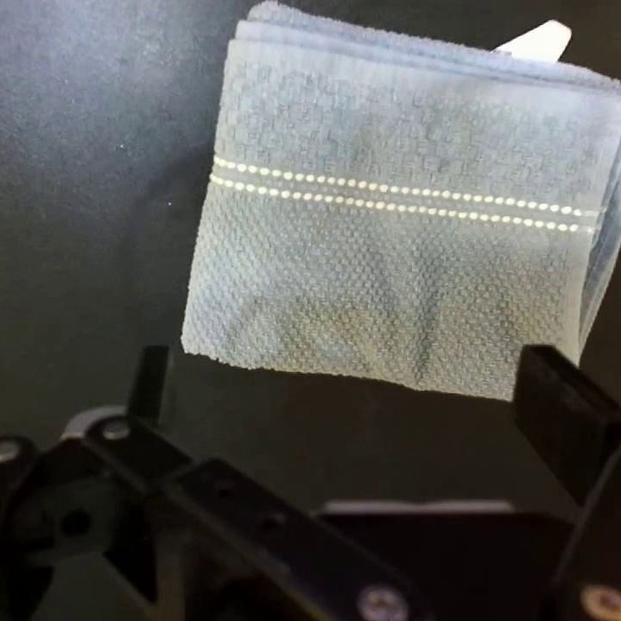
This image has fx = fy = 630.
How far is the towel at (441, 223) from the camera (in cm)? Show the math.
Real size: about 22.2 cm
Endpoints: (211, 174), (615, 260)
Apparent size = sqrt((615 - 211)^2 + (260 - 174)^2) = 413 px
Depth = focal length * real size / apparent size = 630 * 22.2 / 413 = 33.9 cm
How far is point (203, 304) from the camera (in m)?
0.343
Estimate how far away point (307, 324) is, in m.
0.349
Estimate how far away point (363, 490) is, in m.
0.382
